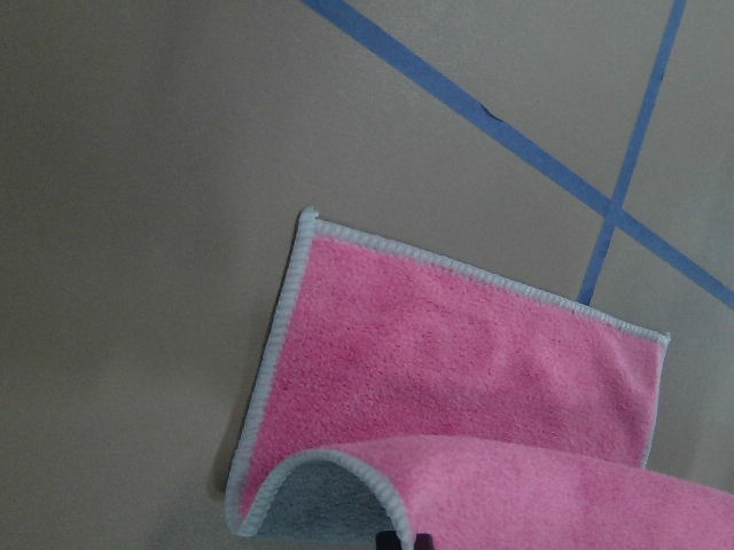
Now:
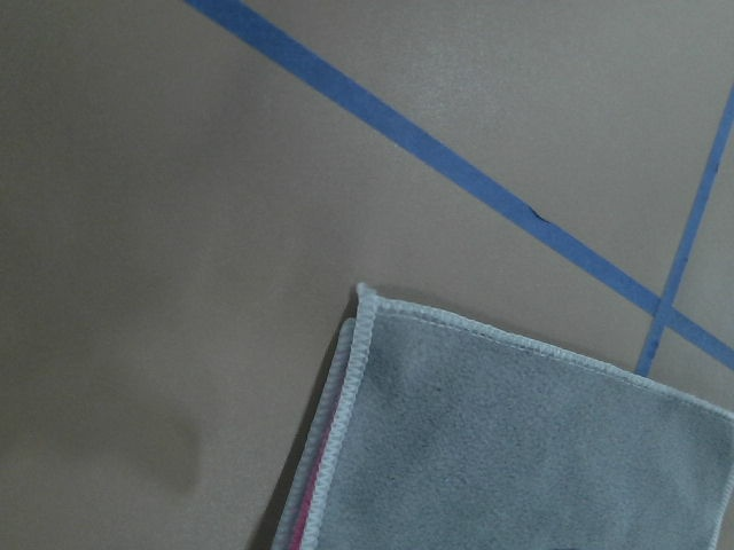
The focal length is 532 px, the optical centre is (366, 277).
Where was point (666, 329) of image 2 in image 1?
[617, 229]
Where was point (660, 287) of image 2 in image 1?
[610, 188]
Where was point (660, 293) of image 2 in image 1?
[610, 195]
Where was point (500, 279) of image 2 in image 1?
[455, 173]
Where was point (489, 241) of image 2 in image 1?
[442, 135]
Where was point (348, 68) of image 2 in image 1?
out of view
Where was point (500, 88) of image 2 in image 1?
out of view
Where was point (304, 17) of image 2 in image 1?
out of view
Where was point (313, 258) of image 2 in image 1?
[271, 143]
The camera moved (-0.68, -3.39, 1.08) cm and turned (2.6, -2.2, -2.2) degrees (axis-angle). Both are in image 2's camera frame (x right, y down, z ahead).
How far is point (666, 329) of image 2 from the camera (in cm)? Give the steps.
Match in image 1: (617, 229)
Lens distortion: small
Corrected for the turn = (617, 229) rotated by (-2.6, 2.2, 2.2) degrees = (643, 263)
Shift in y = 263 − 329 = -66 px
Pixels from centre = 263 − 277 = -14 px
Depth = (focal length × move down − pixels from centre × move ahead) / shift = (532 × (-3.39) − (-14) × 1.08) / (-66) = (-1803.48 − (-15.12)) / (-66) = -1788.36 / (-66) = 27.1 cm
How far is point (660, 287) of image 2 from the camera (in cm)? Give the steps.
Match in image 1: (610, 188)
Lens distortion: small
Corrected for the turn = (610, 188) rotated by (-2.6, 2.2, 2.2) degrees = (636, 221)
Shift in y = 221 − 287 = -66 px
Pixels from centre = 221 − 277 = -56 px
Depth = (focal length × move down − pixels from centre × move ahead) / shift = (532 × (-3.39) − (-56) × 1.08) / (-66) = (-1803.48 − (-60.48)) / (-66) = -1743 / (-66) = 26.4 cm
